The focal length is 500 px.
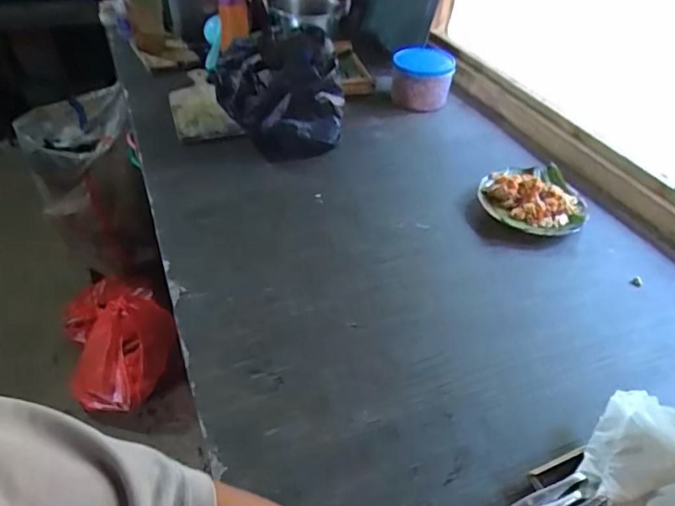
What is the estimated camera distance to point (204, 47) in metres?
1.512

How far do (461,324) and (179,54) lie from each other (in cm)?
110.2

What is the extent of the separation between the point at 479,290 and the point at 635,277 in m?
0.252

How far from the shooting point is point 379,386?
0.610 meters

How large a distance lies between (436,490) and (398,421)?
3.30 inches

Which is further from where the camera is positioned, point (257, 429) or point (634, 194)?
point (634, 194)

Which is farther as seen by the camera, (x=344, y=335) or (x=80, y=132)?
(x=80, y=132)

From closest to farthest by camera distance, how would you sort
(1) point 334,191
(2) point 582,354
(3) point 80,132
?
(2) point 582,354, (1) point 334,191, (3) point 80,132

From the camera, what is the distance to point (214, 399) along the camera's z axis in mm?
592

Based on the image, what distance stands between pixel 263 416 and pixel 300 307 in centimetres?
17.0

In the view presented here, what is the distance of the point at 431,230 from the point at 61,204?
1.536 metres

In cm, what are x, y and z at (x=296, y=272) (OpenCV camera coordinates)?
(-6.1, 2.9, 74.3)

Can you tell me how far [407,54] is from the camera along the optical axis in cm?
114.2

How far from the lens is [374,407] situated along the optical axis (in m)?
0.588

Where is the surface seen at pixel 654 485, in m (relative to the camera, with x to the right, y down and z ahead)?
(0.313, 0.230, 0.492)

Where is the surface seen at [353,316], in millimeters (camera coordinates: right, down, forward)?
(22, 87, 678)

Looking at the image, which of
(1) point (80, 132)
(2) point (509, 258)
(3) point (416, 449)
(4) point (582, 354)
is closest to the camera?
(3) point (416, 449)

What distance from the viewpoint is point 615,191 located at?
2.815 feet

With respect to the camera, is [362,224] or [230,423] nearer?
[230,423]

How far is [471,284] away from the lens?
2.460 feet

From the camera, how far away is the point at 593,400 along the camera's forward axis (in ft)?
2.007

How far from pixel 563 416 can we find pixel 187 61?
1222 millimetres

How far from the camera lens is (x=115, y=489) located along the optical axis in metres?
0.316
